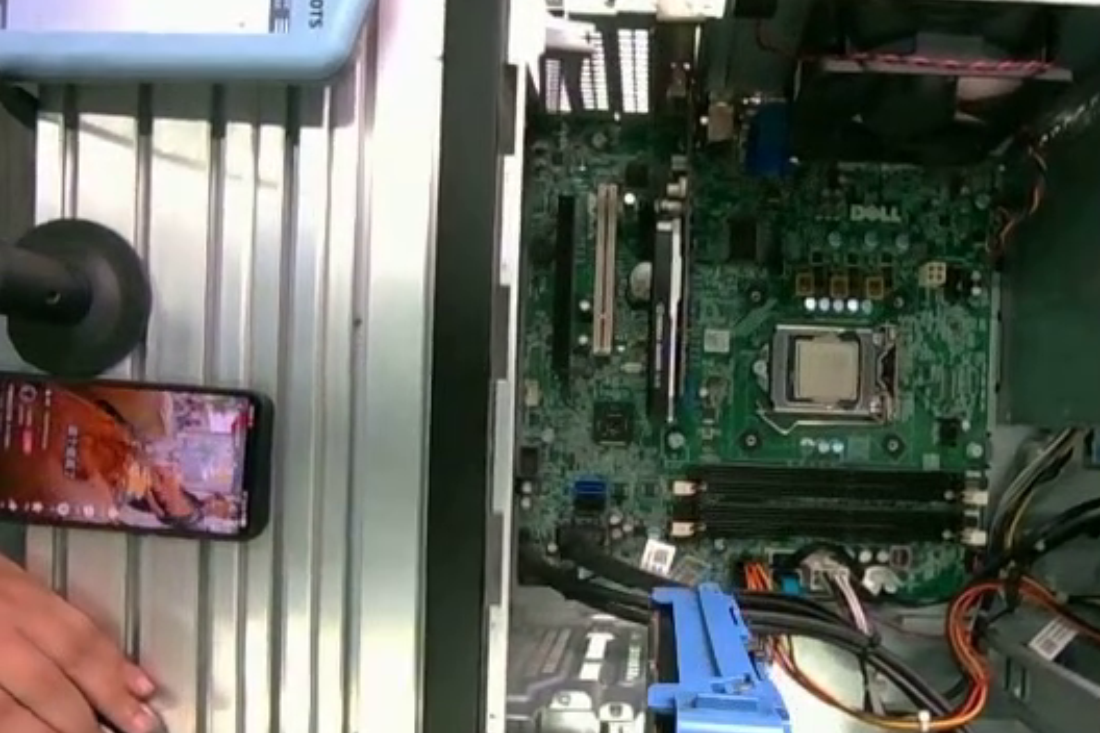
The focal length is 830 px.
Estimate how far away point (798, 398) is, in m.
0.423
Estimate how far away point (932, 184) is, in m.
0.430
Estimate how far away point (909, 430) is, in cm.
42.9
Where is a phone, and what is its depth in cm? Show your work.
Pixel: (103, 452)
Edge pixels: (126, 529), (138, 384)
Apparent span = √((138 - 126)² + (529 - 384)²) = 145 px
Actual span ≈ 7.6 cm
Distance from the camera = focal length × actual span / apparent span = 830 × 7.6 / 145 = 43.5 cm
